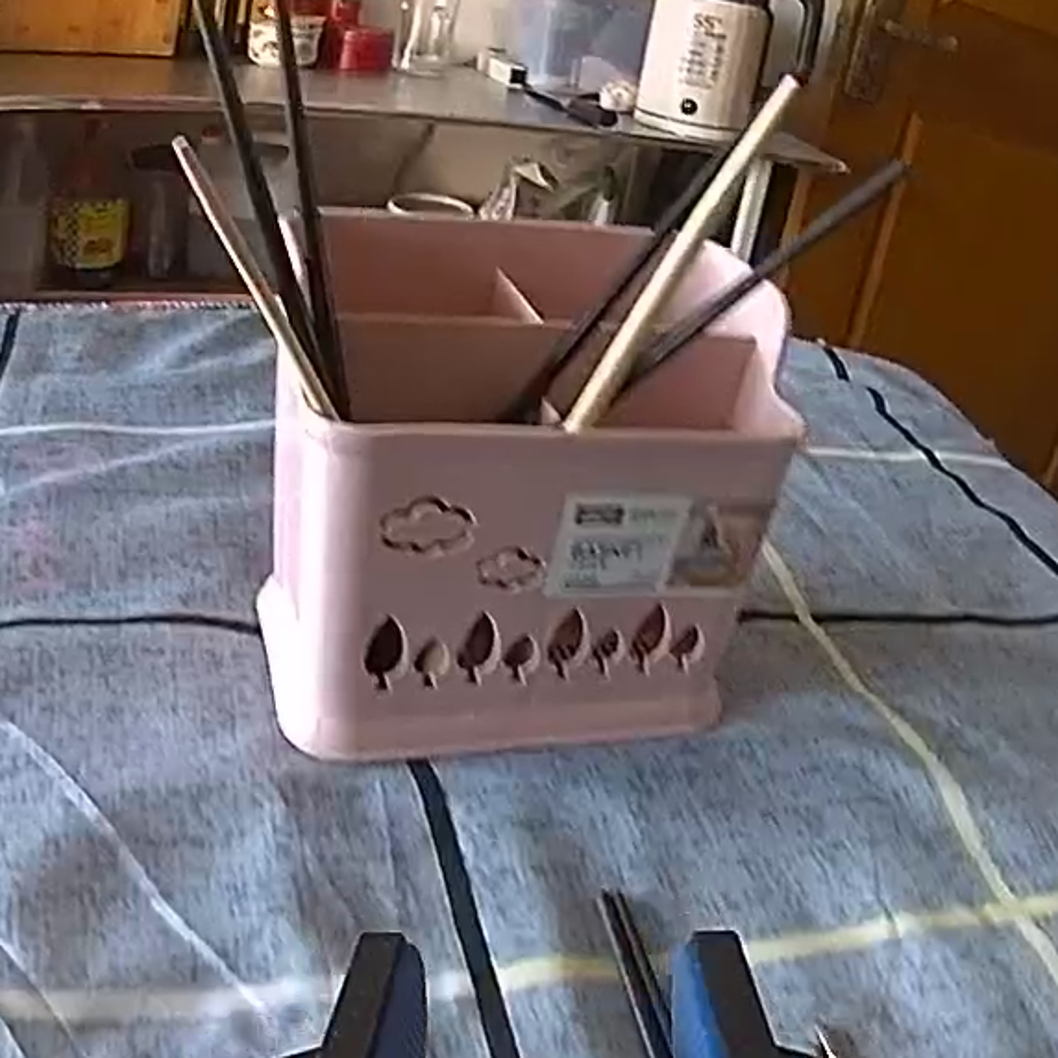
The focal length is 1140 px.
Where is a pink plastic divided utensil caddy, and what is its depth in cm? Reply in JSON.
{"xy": [474, 583], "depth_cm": 32.1}
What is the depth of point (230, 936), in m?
0.276
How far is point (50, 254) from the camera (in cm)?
141.2
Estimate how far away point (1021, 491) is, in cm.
60.4
